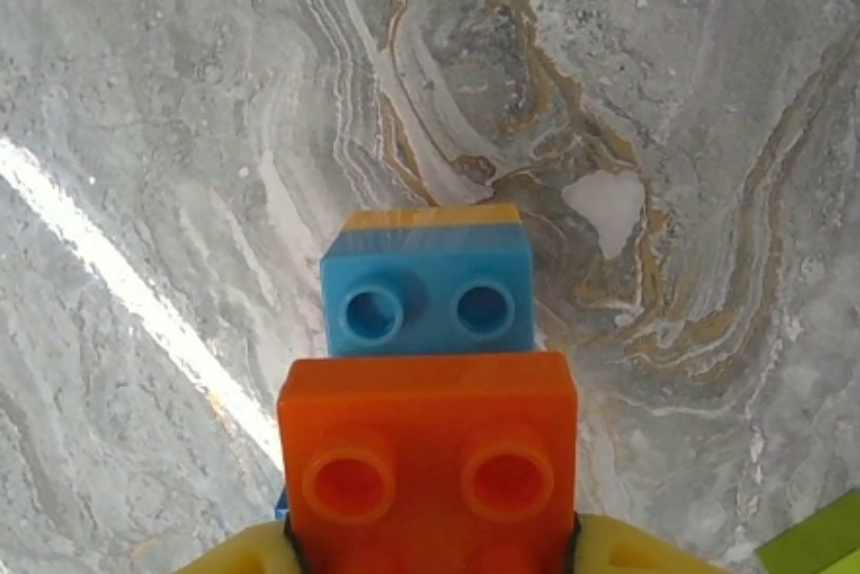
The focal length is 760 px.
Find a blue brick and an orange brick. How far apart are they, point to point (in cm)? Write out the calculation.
Blue brick: pixel (439, 287), depth ~ 9.9 cm
Orange brick: pixel (431, 463), depth ~ 8.3 cm
Difference in the image plane ~ 1.9 cm
Depth difference = 9.9 - 8.3 = 1.6 cm
Straight-line distance = sqrt(difference in the image plane**2 + depth difference**2) = sqrt(1.9**2 + 1.6**2) = 2.5 cm
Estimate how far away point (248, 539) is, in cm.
8.5
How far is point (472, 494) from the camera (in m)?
0.080
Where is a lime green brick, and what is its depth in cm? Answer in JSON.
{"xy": [839, 561], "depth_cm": 18.9}
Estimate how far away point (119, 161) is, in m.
0.188
